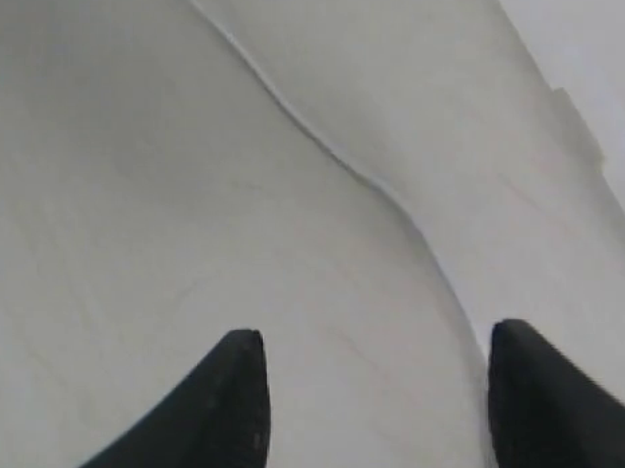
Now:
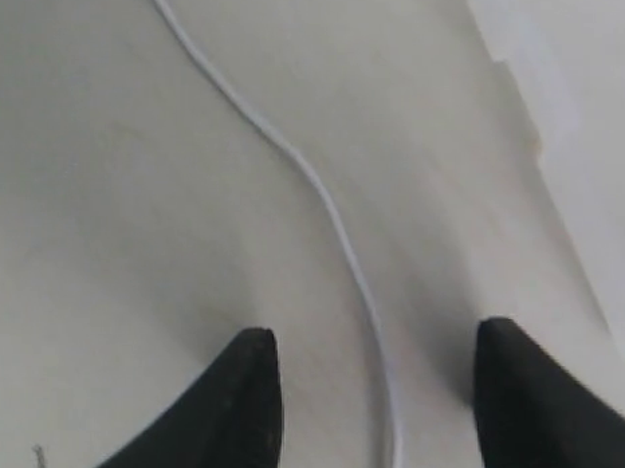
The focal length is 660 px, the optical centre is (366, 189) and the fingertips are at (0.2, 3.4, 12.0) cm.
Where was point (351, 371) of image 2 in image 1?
[456, 375]
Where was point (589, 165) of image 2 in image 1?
out of view
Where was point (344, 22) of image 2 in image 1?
[415, 71]
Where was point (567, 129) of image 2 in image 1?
out of view
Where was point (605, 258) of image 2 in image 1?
out of view
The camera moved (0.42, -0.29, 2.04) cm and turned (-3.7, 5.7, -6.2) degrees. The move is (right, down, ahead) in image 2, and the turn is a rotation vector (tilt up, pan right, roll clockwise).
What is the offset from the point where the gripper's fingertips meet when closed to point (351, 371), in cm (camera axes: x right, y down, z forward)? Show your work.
Match in image 1: (456, 375)
Lens distortion: small
Without the rotation = (456, 375) rotated by (3.7, -5.7, 6.2) degrees = (371, 334)
Shift in y = 334 - 371 = -37 px
Pixels from centre = 334 - 189 = 145 px
Depth = (focal length * move down - pixels from centre * move ahead) / shift = (660 * (-0.29) - 145 * 2.04) / (-37) = (-191.4 - 295.8) / (-37) = -487.2 / (-37) = 13.2 cm
Right of the camera = (x - centre x) * depth / focal length = (351 - 366) * 13.2 / 660 = -0.3 cm
Down from the camera = (y - centre y) * depth / focal length = (371 - 189) * 13.2 / 660 = 3.6 cm
From the fingertips = (right, down, depth) - fingertips = (-0.3, 3.6, 13.2) - (0.2, 3.4, 12.0) = (-0.5, 0.2, 1.2) cm
Would the fingertips close on that exact spot? maybe
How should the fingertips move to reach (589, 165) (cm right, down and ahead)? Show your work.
Match in image 1: out of view, so can't triangulate
Estimated depth: about 13.2 cm
Right of the camera = (x - centre x) * depth / focal length = (589 - 366) * 13.2 / 660 = 4.5 cm
Down from the camera = (y - centre y) * depth / focal length = (165 - 189) * 13.2 / 660 = -0.5 cm
From the fingertips = (right, down, depth) - fingertips = (4.5, -0.5, 13.2) - (0.2, 3.4, 12.0) = (4.3, -3.9, 1.2) cm
Would the fingertips close on that exact spot? no
